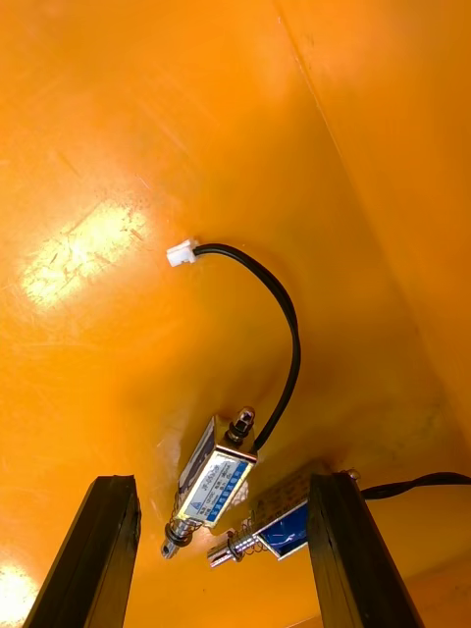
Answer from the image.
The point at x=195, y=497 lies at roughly 11.2 cm from the camera.
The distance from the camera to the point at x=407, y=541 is 14.0 cm.
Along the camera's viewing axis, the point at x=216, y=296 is 11.2 cm out.
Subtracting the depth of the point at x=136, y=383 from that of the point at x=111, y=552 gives -3.9 cm.
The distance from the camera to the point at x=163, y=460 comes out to 12.7 cm.
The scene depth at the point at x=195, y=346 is 11.6 cm.
